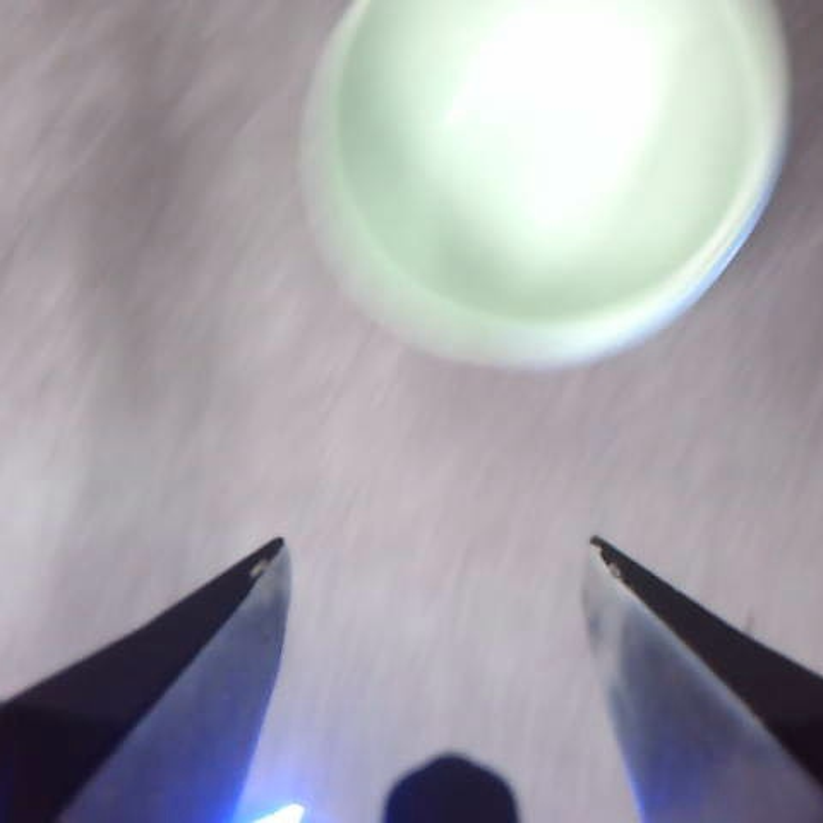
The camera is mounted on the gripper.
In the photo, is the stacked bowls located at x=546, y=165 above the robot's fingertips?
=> yes
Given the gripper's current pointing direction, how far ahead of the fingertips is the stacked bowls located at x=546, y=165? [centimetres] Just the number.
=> 20.6
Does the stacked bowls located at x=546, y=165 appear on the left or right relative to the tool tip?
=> right
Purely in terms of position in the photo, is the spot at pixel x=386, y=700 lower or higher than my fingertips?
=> lower
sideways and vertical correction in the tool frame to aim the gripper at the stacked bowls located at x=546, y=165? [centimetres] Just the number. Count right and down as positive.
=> 4.3, -5.1
